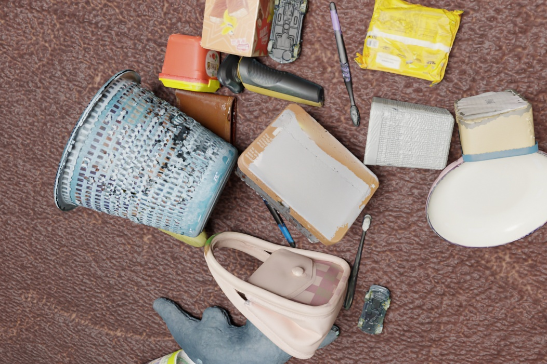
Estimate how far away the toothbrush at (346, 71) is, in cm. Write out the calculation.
Edges: (331, 1), (357, 126)
True span across the line of sight ≈ 19.2 cm
Apparent span = sqrt((357 - 331)^2 + (126 - 1)^2) = 128 px
Focal length ≈ 480 px
Distance from the camera = focal length * true span / apparent span = 480 * 19.2 / 128 = 72.0 cm
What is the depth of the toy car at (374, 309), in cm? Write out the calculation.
Edges: (381, 286), (368, 333)
True span across the line of sight ≈ 8.4 cm
Apparent span = sqrt((381 - 368)^2 + (333 - 286)^2) = 49 px
Distance from the camera = focal length * true span / apparent span = 480 * 8.4 / 49 = 82.3 cm
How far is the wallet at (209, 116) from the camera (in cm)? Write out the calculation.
Edges: (177, 106), (236, 106)
True span across the line of sight ≈ 9.8 cm
Apparent span = 236 - 177 = 59 px
Distance from the camera = focal length * true span / apparent span = 480 * 9.8 / 59 = 79.7 cm
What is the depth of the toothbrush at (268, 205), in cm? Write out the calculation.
Edges: (237, 167), (295, 246)
True span across the line of sight ≈ 16.6 cm
Apparent span = sqrt((295 - 237)^2 + (246 - 167)^2) = 98 px
Distance from the camera = focal length * true span / apparent span = 480 * 16.6 / 98 = 81.3 cm
